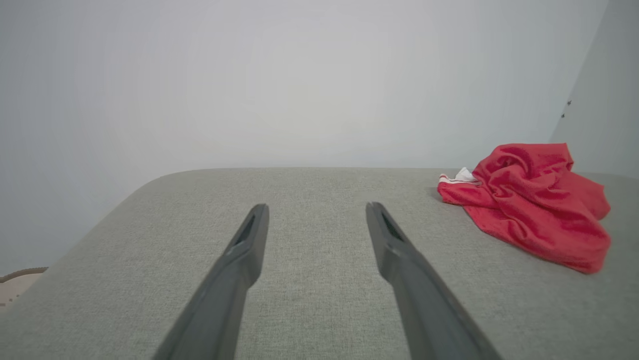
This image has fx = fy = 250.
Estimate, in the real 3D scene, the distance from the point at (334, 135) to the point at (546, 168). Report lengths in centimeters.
42.4 cm
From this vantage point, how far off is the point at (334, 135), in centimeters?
63.8 cm
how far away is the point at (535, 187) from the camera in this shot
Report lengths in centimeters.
28.1 cm
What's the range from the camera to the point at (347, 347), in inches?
7.9 in
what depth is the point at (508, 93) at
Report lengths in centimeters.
60.5 cm
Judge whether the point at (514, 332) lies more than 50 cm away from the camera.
no
